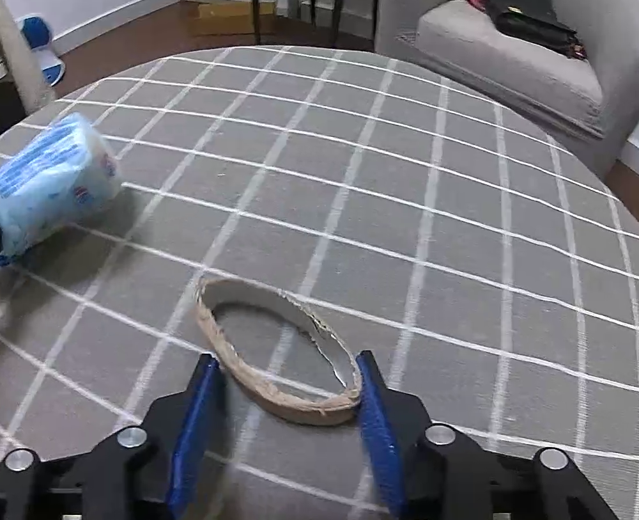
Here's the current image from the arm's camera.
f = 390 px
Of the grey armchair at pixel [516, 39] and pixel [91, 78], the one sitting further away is pixel [91, 78].
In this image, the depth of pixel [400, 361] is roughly 0.134 m.
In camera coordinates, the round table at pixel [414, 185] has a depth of 0.189 m.
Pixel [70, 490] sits 0.059 m from the camera.
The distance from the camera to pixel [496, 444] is 0.117 m.
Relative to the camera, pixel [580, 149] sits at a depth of 0.766 m.
